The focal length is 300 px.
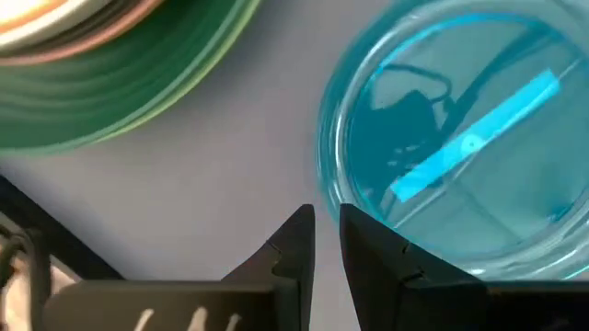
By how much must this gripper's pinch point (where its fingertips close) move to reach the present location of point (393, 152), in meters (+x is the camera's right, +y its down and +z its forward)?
(0.042, -0.028, 0.051)

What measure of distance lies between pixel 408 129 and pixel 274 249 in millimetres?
116

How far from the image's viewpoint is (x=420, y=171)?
0.161 meters

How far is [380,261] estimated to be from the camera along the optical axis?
0.064 m

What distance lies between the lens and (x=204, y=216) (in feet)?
0.604

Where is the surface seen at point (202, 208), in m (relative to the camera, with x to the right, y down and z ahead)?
(-0.058, 0.024, 0.183)

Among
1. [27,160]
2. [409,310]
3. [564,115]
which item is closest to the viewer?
[409,310]

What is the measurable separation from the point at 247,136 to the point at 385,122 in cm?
7.6

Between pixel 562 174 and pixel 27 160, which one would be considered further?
pixel 27 160

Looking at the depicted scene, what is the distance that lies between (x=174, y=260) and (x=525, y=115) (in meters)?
0.219

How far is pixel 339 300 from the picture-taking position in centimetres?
18.7

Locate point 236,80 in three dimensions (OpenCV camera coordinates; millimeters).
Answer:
(-33, -48, 163)

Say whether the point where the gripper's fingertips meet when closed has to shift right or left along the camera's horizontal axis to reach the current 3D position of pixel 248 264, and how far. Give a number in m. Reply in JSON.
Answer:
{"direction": "left", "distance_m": 0.020}

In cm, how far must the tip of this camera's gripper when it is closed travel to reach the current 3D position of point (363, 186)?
6.4

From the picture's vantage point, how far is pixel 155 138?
176 mm

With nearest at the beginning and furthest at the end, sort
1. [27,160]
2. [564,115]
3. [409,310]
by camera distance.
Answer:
[409,310] < [564,115] < [27,160]

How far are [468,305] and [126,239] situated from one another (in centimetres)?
20.9

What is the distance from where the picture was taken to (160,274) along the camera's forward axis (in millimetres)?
198

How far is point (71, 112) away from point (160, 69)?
47mm

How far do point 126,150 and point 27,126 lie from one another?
0.049 metres

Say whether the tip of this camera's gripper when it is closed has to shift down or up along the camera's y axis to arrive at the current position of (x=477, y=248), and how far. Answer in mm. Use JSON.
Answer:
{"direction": "down", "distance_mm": 26}

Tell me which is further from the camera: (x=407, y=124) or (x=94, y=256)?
(x=94, y=256)

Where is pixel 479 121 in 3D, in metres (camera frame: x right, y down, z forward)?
(0.094, -0.024, 0.153)

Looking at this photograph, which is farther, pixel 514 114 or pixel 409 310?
pixel 514 114

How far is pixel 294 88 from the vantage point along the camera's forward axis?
0.160 meters

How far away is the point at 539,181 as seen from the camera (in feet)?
0.511

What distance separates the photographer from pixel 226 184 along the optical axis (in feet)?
0.582
